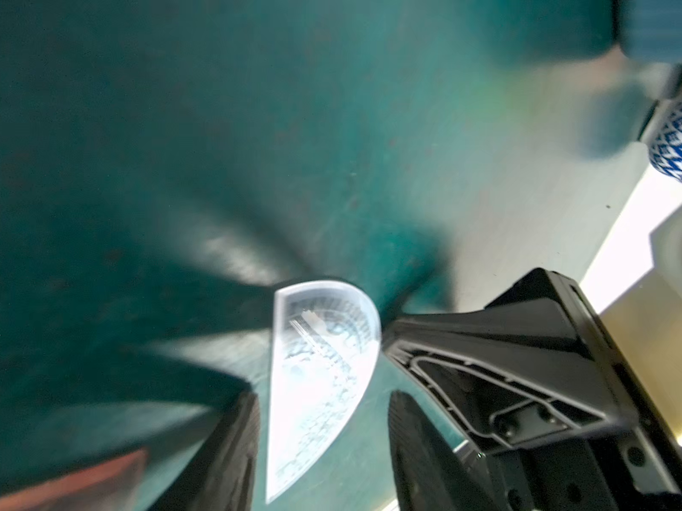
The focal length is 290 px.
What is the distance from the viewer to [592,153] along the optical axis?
0.261 m

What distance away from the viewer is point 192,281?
6.5cm

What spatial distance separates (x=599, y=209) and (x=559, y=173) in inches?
10.18

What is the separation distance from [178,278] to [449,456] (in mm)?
73

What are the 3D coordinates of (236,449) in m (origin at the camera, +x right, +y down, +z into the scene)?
(-0.027, 0.047, 0.074)

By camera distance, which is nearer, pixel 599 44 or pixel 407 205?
pixel 407 205

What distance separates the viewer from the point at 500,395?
137mm

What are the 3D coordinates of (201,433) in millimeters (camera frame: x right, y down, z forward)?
(-42, 50, 85)

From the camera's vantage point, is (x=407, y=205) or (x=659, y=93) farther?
(x=659, y=93)

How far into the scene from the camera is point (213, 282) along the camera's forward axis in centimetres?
6.8

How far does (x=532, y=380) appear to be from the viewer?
0.380 feet

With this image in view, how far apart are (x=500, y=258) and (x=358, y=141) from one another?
16.8 centimetres

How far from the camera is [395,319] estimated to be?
0.435ft

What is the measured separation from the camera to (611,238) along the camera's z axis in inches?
23.41

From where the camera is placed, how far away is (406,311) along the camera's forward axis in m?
0.142

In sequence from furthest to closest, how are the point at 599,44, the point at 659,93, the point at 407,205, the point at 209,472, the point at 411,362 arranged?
the point at 659,93 > the point at 599,44 > the point at 411,362 > the point at 407,205 > the point at 209,472

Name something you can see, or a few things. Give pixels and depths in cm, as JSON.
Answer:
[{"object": "bluish protractor", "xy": [318, 354], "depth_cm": 10.6}]

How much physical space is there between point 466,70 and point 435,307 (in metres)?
0.109
